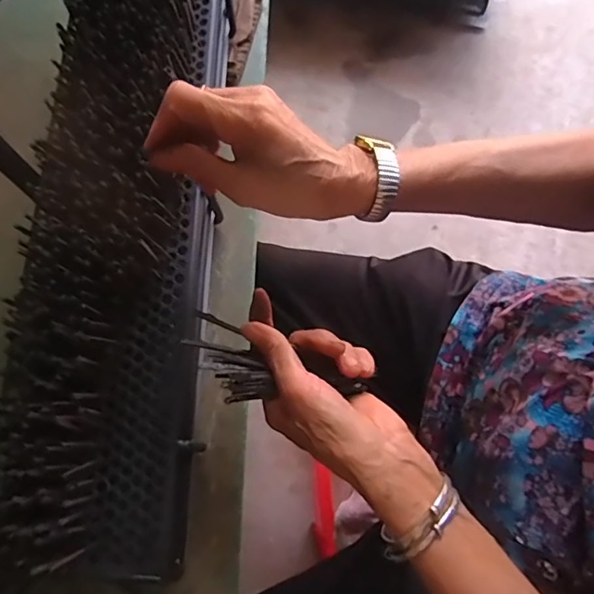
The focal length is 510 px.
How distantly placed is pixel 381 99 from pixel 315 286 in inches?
33.64

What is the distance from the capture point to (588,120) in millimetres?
1276

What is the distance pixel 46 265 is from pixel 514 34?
1343mm

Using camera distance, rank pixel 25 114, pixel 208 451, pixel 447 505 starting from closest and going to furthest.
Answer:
pixel 447 505, pixel 208 451, pixel 25 114

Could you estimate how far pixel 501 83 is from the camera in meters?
1.30

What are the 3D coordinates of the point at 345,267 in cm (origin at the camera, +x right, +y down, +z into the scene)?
(5.4, -3.5, 59.5)

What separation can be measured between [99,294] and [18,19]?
40.3 cm

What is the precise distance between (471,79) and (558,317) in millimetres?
1076

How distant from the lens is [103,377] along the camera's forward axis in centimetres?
39.0

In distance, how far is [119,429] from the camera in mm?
386

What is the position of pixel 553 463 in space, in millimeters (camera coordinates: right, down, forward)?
(176, 115, 371)

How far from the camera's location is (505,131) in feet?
4.10

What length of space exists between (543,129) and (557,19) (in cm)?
29.4

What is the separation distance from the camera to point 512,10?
1288 millimetres

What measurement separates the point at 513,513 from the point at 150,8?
0.50 meters

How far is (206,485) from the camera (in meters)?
0.45

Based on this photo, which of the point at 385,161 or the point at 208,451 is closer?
the point at 385,161

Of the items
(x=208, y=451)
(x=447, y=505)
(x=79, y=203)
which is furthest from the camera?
(x=208, y=451)

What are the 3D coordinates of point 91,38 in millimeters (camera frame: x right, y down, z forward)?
(-176, -222, 424)

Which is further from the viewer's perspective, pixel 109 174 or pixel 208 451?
pixel 208 451

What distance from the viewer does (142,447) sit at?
0.38m

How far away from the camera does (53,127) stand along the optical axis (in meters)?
0.41

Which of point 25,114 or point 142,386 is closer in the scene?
point 142,386
